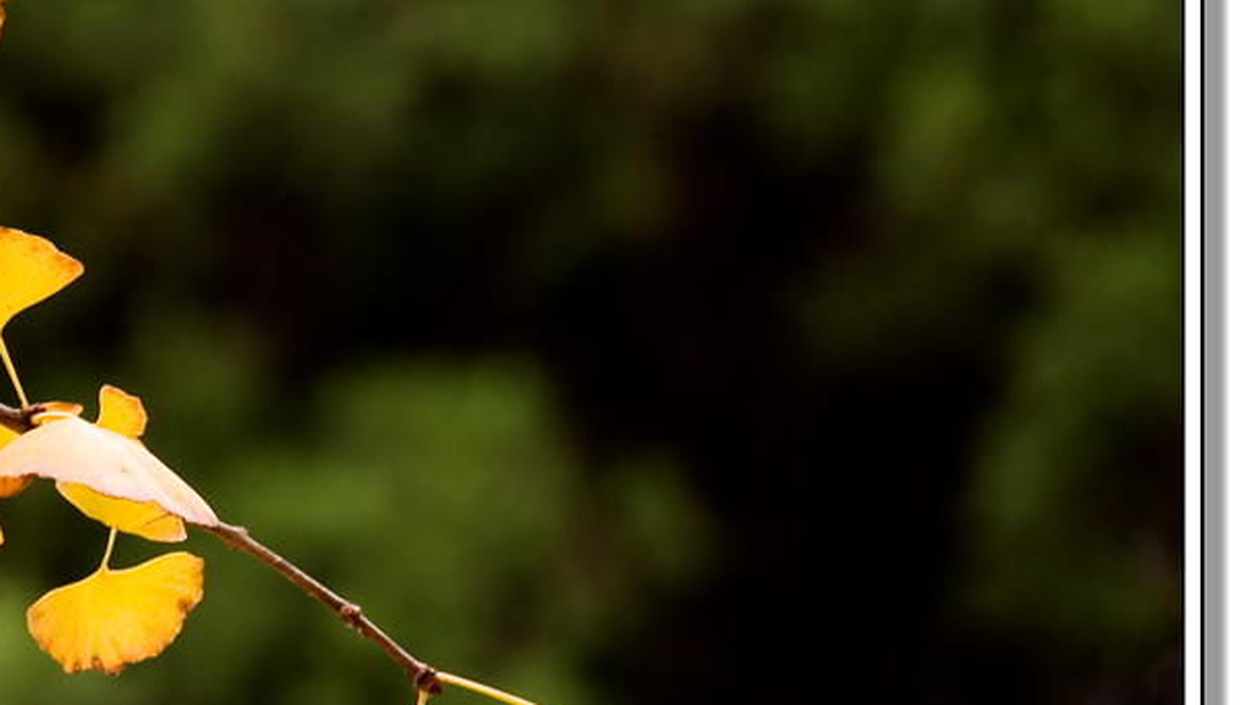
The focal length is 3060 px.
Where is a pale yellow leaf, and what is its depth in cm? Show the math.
Pixel: (101, 467)
Endpoints: (15, 440), (216, 514)
Apparent size = sqrt((216 - 15)^2 + (514 - 440)^2) = 214 px
Actual size: about 4.6 cm
Distance from the camera = focal length * actual size / apparent size = 3060 * 4.6 / 214 = 65.8 cm
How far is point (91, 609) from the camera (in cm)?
75.9
